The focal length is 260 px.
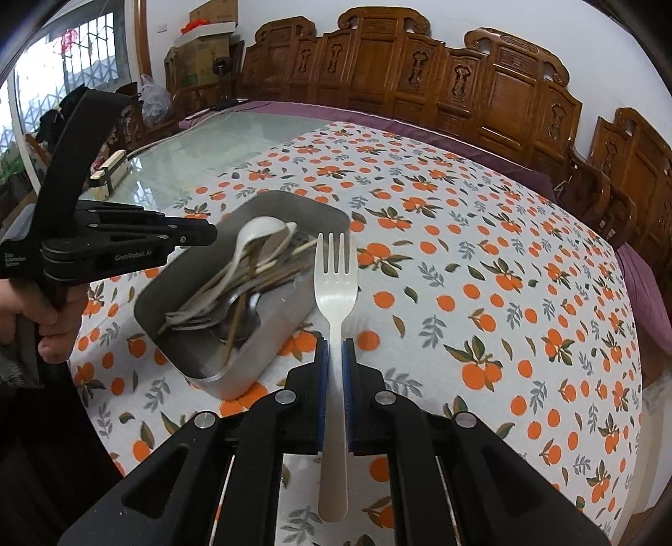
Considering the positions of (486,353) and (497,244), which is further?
(497,244)

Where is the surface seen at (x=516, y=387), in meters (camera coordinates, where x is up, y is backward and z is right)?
(-0.101, -0.190, 0.176)

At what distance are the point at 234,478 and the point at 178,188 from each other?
51.1 centimetres

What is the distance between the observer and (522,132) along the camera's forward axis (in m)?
0.771

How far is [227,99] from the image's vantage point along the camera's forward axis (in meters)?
1.395

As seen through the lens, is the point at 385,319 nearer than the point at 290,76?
Yes

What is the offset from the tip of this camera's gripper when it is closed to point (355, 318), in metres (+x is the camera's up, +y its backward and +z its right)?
(0.004, -0.111, 0.018)

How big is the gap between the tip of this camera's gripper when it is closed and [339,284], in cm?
4.0

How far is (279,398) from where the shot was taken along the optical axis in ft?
0.255

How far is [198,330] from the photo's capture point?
0.221 m

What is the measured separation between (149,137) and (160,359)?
1.749 metres

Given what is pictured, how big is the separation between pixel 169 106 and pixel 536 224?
6.775 ft

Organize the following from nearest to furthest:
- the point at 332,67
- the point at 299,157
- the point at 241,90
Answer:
the point at 299,157
the point at 332,67
the point at 241,90

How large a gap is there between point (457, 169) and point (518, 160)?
745 mm

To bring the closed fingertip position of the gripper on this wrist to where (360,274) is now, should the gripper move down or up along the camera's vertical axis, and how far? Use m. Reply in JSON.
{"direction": "up", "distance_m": 0.046}

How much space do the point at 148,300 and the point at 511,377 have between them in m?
0.350

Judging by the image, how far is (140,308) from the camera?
7.18 inches

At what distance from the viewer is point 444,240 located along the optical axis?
0.317m

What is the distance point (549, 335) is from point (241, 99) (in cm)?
207.5

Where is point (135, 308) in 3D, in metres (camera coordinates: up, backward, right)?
(-0.021, -0.174, -0.172)

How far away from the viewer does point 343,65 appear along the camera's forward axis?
104.9 centimetres

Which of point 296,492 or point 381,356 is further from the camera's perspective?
point 381,356

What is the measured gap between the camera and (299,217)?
292mm

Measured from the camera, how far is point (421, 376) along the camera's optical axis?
0.670 ft

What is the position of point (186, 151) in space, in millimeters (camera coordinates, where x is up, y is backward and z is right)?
(355, -546, -397)

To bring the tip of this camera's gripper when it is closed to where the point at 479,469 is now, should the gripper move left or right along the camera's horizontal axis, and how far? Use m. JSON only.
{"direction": "right", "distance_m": 0.036}

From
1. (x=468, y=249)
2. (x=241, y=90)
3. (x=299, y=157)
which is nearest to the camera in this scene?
(x=468, y=249)
